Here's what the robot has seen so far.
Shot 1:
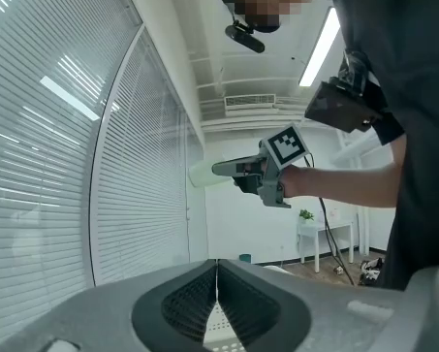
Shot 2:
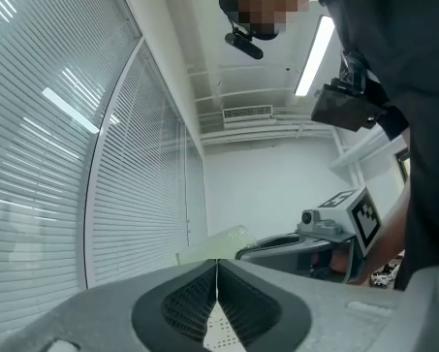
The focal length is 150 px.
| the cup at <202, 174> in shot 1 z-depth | 357 mm |
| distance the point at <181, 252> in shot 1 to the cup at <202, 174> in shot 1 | 1179 mm |
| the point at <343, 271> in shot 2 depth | 119 mm |
